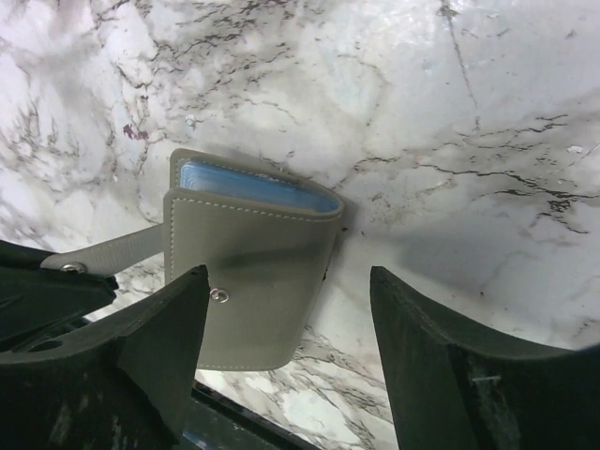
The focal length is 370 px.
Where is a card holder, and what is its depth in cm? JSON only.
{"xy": [261, 225], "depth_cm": 14.7}
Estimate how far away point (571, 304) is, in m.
0.12
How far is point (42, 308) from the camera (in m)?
0.16
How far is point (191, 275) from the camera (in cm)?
13.4
